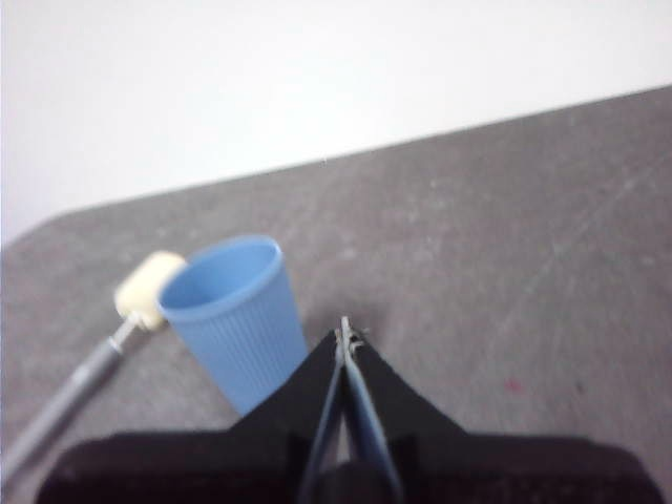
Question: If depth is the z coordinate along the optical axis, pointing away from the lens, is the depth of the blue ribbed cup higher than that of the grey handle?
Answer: no

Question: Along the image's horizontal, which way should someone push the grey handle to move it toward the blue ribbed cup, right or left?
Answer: right

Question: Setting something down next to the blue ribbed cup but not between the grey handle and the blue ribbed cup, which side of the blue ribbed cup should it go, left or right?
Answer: right

